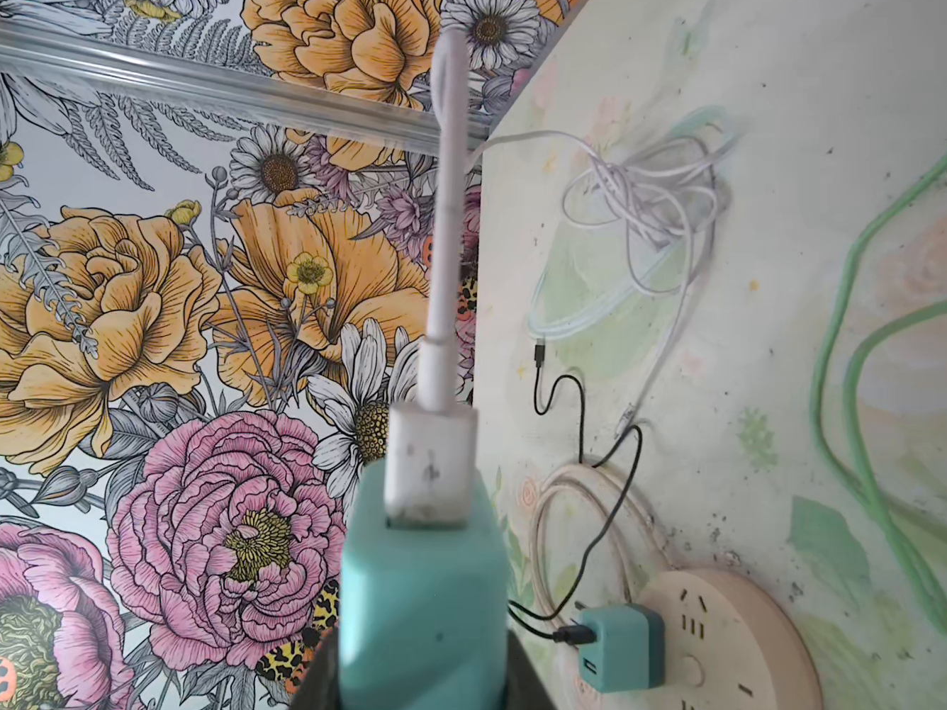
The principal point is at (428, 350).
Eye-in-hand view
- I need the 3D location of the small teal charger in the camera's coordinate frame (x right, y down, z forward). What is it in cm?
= (11.8, 14.6, 28.2)
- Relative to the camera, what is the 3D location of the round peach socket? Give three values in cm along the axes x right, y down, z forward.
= (16.2, 13.9, 24.6)
